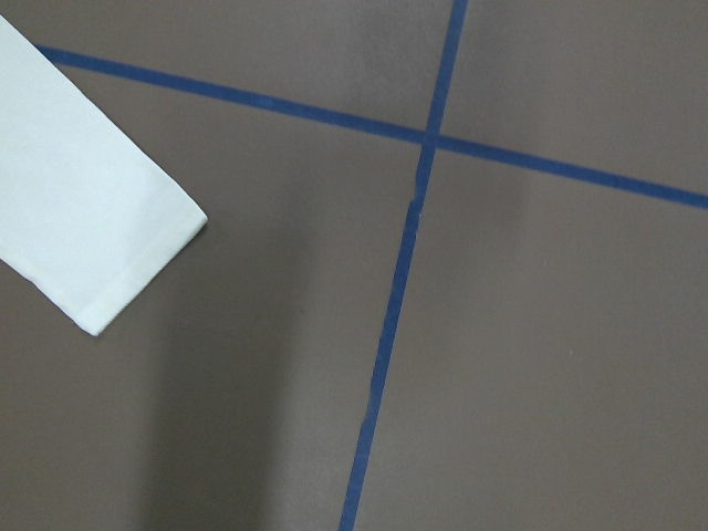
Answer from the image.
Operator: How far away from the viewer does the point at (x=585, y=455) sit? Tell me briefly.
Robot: The point at (x=585, y=455) sits about 36.2 centimeters away.
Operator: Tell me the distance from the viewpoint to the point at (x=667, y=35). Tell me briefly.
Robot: 36.8 centimeters from the camera.
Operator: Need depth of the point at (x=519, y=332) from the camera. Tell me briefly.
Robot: Roughly 36.2 centimeters.
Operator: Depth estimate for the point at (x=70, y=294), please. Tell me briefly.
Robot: The camera is 35.5 centimeters from the point at (x=70, y=294).
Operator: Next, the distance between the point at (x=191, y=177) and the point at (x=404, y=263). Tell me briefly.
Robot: 16.2 centimeters or so.
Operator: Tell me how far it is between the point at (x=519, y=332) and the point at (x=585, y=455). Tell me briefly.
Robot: Looks like 9.9 centimeters.
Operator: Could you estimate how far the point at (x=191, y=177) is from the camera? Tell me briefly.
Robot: Approximately 36.0 centimeters.
